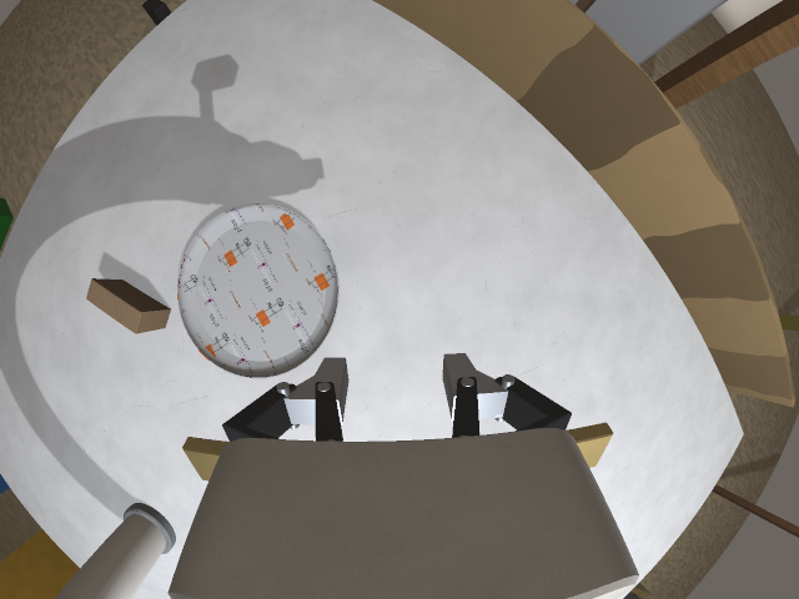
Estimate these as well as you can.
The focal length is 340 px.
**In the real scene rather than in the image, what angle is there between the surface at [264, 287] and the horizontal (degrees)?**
0 deg.

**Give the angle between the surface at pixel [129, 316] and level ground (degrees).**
0 deg.

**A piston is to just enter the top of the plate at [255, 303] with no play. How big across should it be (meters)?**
0.185 metres.

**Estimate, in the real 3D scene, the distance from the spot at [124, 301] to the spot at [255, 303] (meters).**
0.151 metres.

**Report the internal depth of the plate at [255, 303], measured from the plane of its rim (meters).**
0.017 metres.

